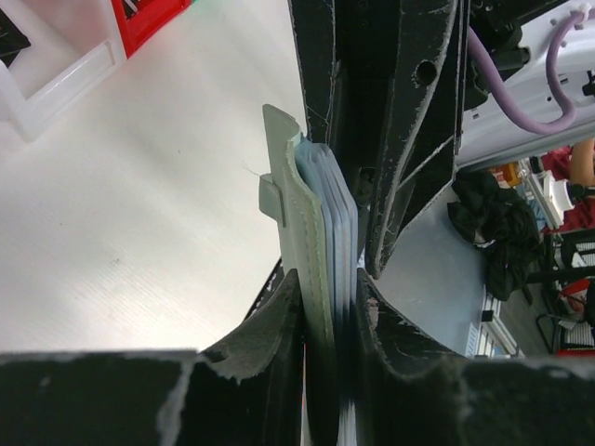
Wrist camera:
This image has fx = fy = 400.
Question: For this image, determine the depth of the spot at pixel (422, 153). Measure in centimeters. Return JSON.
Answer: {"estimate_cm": 17.8}

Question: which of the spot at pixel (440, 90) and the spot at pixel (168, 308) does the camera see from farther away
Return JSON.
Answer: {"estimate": "spot at pixel (168, 308)"}

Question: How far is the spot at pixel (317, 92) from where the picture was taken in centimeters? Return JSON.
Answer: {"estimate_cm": 16.8}

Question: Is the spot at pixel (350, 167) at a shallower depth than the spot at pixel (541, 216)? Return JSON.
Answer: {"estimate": true}

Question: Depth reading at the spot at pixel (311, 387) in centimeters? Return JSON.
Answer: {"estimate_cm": 10.8}

